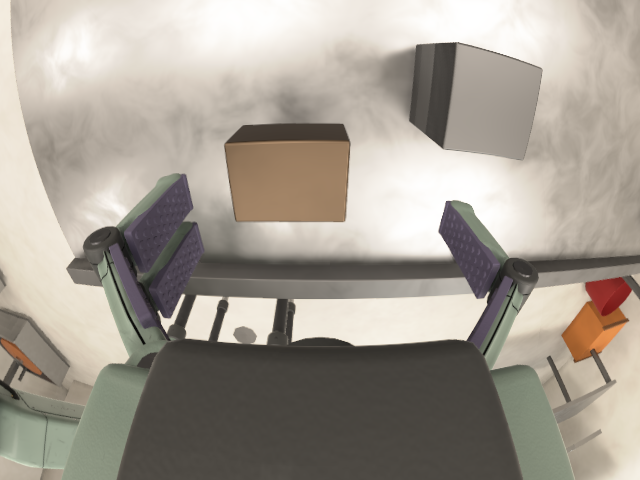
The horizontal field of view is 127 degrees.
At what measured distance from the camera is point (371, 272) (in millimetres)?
358

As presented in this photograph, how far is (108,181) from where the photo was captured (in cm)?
29.2

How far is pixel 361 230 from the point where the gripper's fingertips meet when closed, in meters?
0.213

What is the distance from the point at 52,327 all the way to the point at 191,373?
3666 millimetres

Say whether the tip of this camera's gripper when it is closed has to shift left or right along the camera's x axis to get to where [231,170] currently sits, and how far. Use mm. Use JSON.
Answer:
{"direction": "left", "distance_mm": 57}

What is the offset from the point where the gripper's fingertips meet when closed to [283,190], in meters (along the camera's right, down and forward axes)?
(-0.024, -0.021, 0.056)

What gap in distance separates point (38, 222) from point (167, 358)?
2301 mm

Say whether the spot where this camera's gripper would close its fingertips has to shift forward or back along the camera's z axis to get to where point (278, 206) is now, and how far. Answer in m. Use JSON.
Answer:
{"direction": "forward", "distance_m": 0.063}

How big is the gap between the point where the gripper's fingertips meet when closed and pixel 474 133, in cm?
14.0

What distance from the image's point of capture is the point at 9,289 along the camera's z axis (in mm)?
1760

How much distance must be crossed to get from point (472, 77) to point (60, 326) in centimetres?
350.3

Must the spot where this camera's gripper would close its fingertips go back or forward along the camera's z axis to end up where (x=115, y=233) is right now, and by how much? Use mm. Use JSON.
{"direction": "back", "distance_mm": 54}

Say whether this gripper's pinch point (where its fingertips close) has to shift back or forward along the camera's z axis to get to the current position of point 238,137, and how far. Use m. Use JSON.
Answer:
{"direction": "forward", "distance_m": 0.044}

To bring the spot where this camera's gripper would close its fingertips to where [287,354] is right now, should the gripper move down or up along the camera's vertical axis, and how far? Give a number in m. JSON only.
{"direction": "down", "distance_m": 0.022}

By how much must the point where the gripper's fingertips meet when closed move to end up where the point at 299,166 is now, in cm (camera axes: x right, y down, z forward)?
(-1.2, -3.4, 4.6)

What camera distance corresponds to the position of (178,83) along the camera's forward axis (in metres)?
0.234

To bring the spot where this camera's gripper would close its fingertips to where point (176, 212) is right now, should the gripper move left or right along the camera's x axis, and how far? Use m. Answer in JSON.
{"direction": "left", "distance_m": 0.061}

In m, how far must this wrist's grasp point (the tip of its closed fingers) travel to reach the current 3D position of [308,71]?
0.177

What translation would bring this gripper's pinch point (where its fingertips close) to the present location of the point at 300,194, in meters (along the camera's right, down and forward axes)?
(-0.012, -0.018, 0.058)

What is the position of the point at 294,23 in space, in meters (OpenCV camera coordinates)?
(-0.023, -0.194, 0.207)
